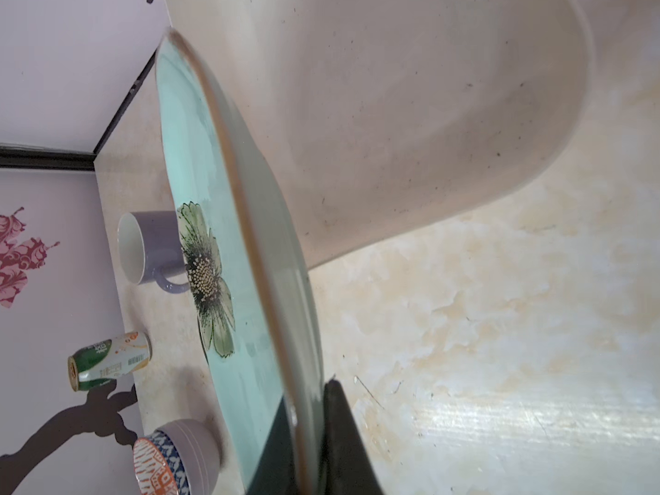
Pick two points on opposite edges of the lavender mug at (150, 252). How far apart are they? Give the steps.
Actual span ≈ 8.2 cm
Opposite edges: (144, 212), (155, 281)
Span in the image = sqrt((155 - 144)^2 + (281 - 212)^2) = 70 px
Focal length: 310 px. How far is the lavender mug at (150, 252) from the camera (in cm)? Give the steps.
Distance from the camera = focal length * actual span / span in the image = 310 * 8.2 / 70 = 36.3 cm
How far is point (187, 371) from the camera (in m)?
0.499
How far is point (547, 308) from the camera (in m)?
0.194
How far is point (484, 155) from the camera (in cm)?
20.9
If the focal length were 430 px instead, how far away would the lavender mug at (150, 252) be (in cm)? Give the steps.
Distance from the camera = focal length * actual span / span in the image = 430 * 8.2 / 70 = 50.4 cm
